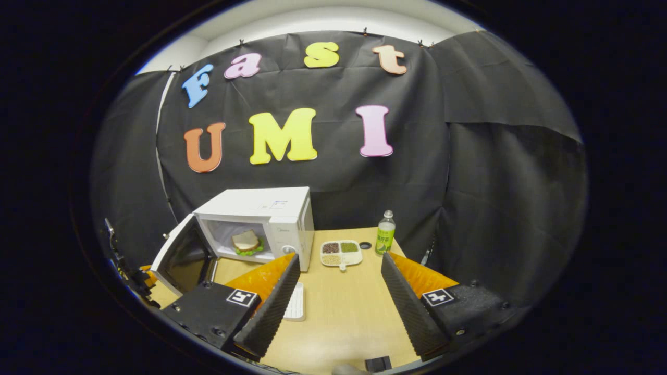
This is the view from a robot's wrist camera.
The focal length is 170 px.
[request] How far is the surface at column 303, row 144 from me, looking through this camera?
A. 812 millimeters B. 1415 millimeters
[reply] A. 812 millimeters
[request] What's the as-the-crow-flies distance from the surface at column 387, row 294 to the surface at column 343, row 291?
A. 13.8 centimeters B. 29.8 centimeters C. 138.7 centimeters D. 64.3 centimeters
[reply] A. 13.8 centimeters
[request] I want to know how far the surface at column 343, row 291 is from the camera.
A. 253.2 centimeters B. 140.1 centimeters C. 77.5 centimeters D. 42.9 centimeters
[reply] D. 42.9 centimeters
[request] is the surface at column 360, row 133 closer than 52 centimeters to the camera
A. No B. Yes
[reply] A. No
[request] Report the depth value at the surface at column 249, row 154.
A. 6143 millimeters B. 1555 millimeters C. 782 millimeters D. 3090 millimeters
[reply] C. 782 millimeters
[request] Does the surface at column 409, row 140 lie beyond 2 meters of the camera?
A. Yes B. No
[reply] B. No
